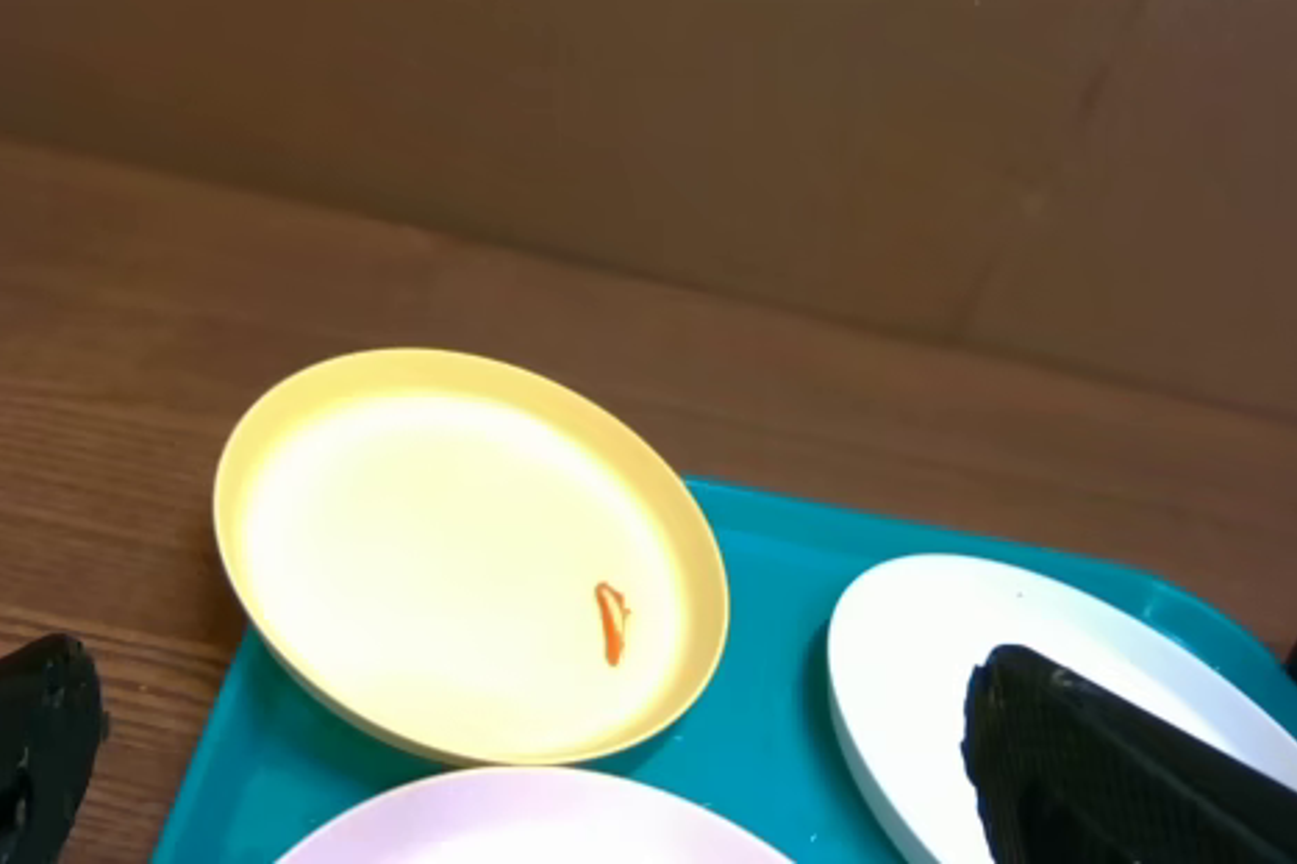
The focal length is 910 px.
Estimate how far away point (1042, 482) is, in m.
0.49
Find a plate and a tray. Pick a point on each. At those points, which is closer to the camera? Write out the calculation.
Plate: pixel (470, 557), depth ≈ 33.5 cm
Tray: pixel (287, 765), depth ≈ 25.8 cm
Depths: 25.8 < 33.5
Closer to the camera: tray
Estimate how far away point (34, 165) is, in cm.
55.8
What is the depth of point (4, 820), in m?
0.08
